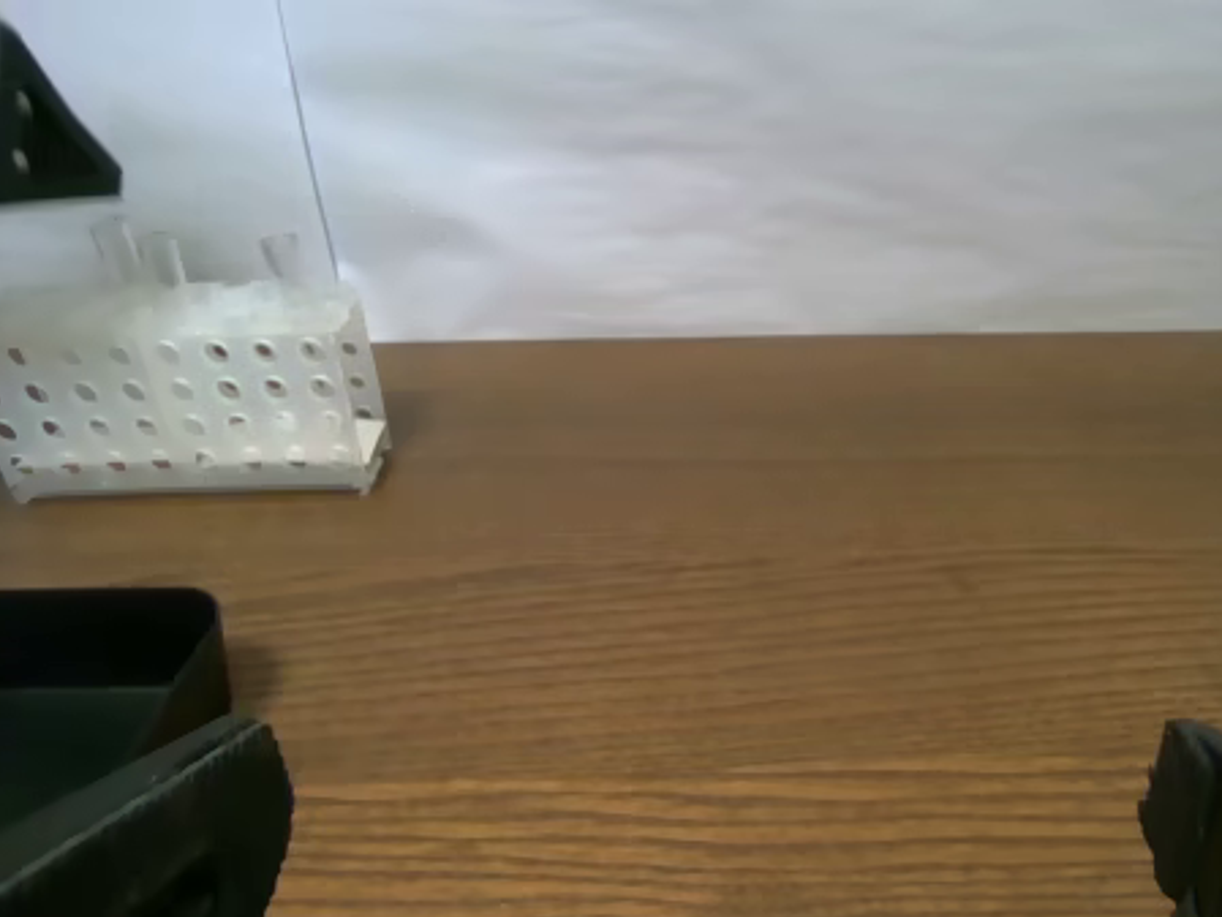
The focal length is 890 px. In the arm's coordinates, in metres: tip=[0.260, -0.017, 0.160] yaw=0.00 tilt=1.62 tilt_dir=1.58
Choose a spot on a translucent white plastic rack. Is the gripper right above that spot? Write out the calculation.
Translucent white plastic rack: at (159, 382)
Where the gripper would land: below the image
Gap right in the image ≈ -0.287 m
Gap up in the image ≈ 0.298 m
Image right, in the arm's axes = (cos(yaw), sin(yaw)) = (cos(0.00), sin(0.00)) = (1.000, 0.000)
Image up, in the arm's axes = (-sin(yaw), cos(yaw)) = (0.000, 1.000)
Move = gap right · image right + gap up · image up = -0.287 · (1.000, 0.000) + 0.298 · (0.000, 1.000) = (-0.287, 0.298) m
New position = tip + move = (0.260, -0.017) + (-0.287, 0.298) = (-0.027, 0.281) m
Length of the move = √((-0.287)² + 0.298²) = 0.414 m
Lined up (within 0.02 m)? 0.414 ≥ 0.02, so no
